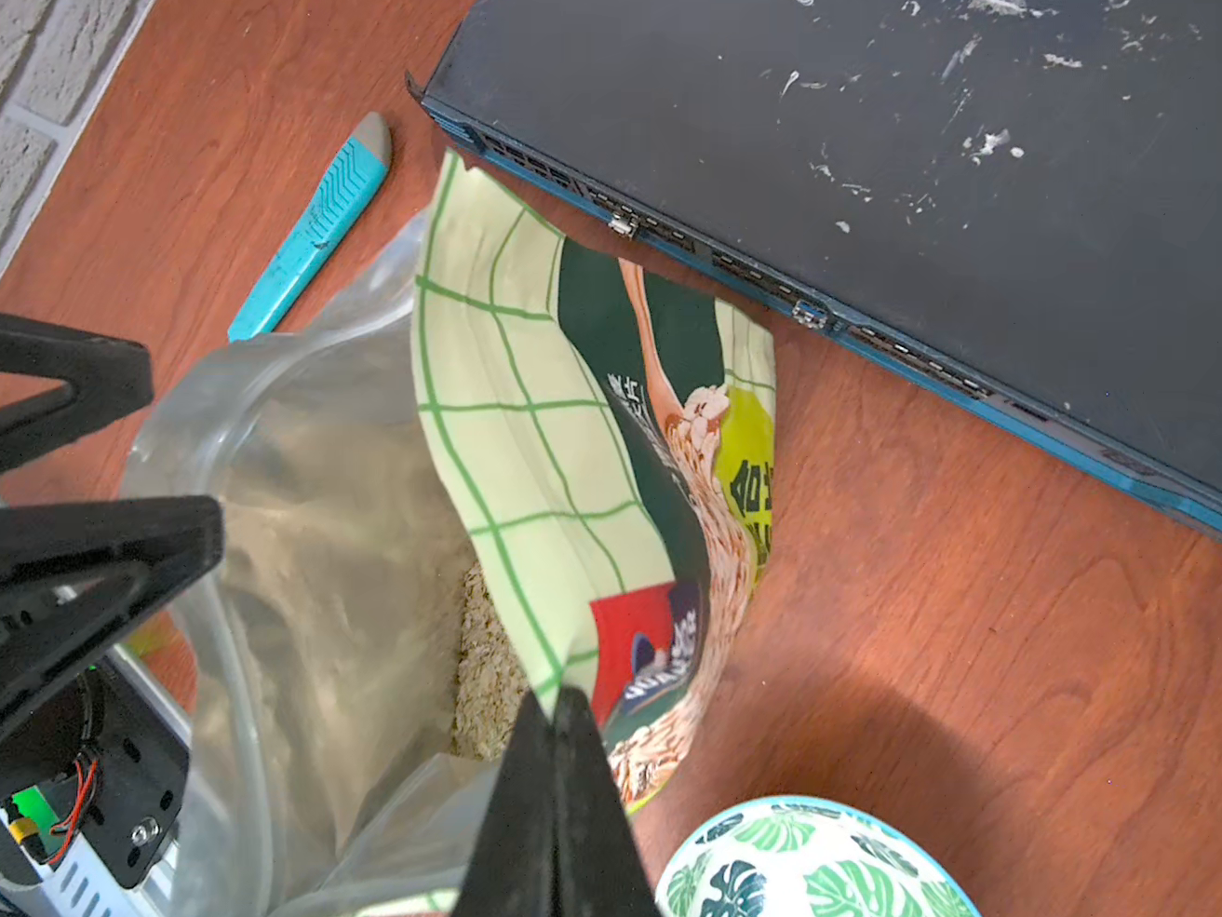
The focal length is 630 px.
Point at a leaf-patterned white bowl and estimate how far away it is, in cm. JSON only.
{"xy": [792, 869], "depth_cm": 26.2}
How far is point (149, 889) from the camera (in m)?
0.349
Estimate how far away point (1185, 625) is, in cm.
24.5
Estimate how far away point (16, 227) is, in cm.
52.2
